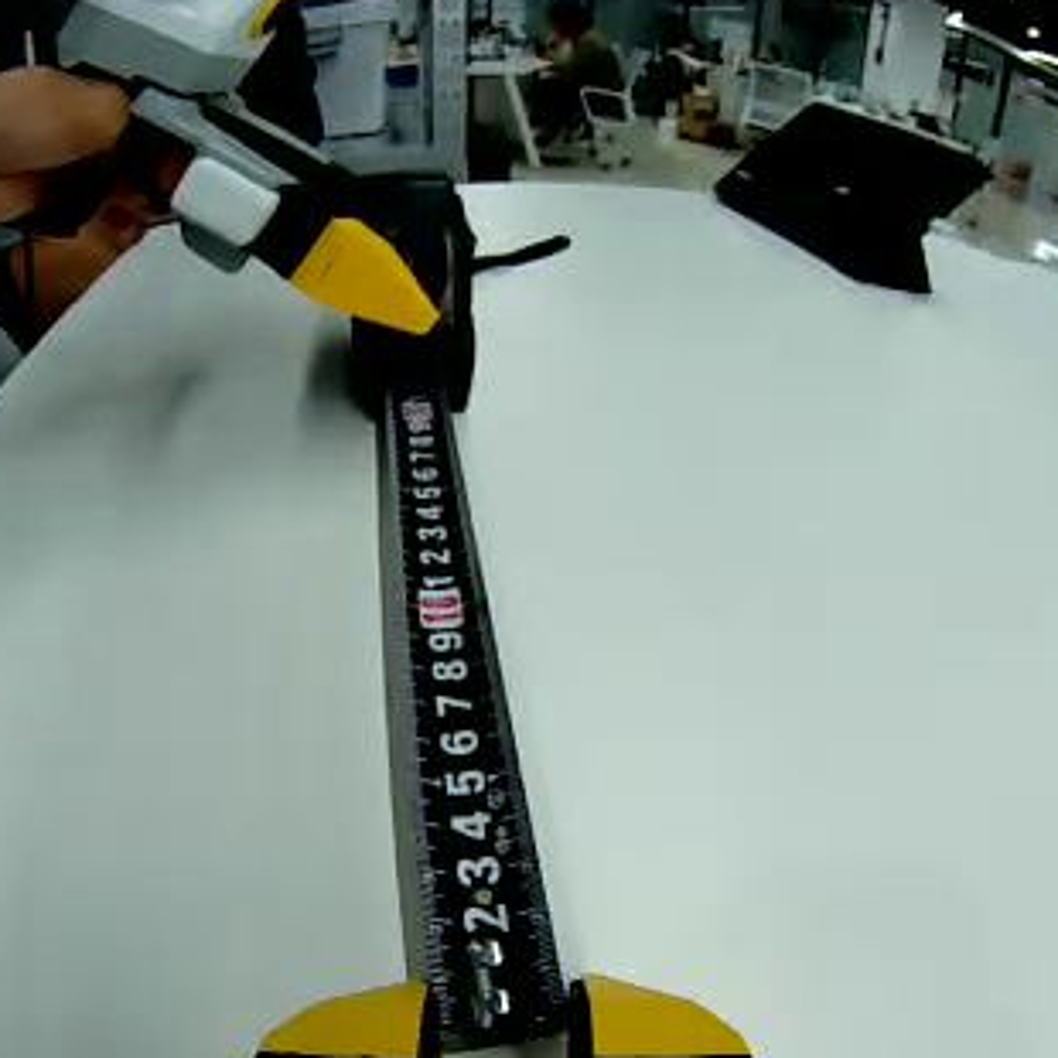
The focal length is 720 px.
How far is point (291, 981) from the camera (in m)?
0.127
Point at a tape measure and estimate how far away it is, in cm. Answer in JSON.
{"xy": [486, 960], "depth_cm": 11.3}
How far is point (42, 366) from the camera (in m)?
0.320
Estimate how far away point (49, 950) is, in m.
0.124
